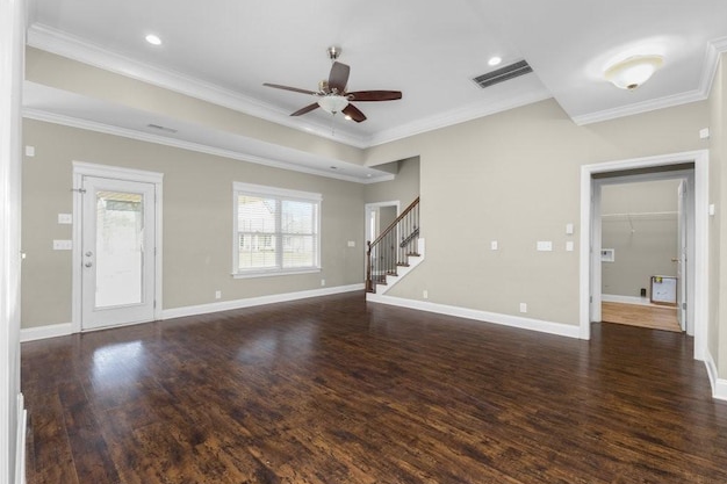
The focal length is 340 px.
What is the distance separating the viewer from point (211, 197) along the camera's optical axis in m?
6.02

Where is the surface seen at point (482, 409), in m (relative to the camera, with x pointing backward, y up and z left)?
(-2.63, -1.30, -0.92)

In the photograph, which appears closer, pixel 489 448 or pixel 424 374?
pixel 489 448

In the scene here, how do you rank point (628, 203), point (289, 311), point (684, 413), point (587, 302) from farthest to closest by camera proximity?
point (628, 203)
point (289, 311)
point (587, 302)
point (684, 413)

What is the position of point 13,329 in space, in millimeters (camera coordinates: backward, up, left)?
(-1541, -395, 1586)

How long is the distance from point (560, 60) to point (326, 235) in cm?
570

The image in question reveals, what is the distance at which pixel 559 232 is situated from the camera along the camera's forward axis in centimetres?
471

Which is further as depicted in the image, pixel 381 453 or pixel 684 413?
pixel 684 413

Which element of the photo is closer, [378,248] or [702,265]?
[702,265]

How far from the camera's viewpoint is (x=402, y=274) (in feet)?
21.6

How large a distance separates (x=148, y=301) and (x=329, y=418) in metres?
4.19

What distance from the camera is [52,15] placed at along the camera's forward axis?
330 cm

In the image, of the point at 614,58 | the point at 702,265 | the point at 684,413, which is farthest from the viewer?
the point at 702,265

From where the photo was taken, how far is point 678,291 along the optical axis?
212 inches

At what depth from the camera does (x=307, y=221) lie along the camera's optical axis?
7.65m

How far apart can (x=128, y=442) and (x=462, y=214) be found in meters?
5.07

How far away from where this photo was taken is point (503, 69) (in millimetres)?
4253

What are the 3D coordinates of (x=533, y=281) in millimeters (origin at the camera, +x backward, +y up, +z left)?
(-4941, -575, -2474)

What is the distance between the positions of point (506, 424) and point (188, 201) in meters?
5.53

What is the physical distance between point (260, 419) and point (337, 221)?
19.7 ft

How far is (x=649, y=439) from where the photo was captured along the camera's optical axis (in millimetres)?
2238

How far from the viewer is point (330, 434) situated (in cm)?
228

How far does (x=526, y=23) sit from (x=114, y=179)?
5488mm
